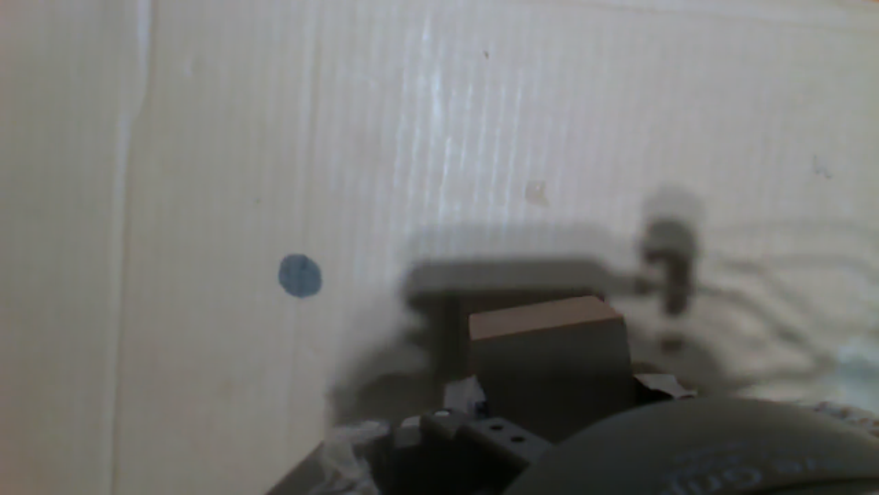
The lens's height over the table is 30.5 centimeters.
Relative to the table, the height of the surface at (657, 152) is 0.0 centimeters.
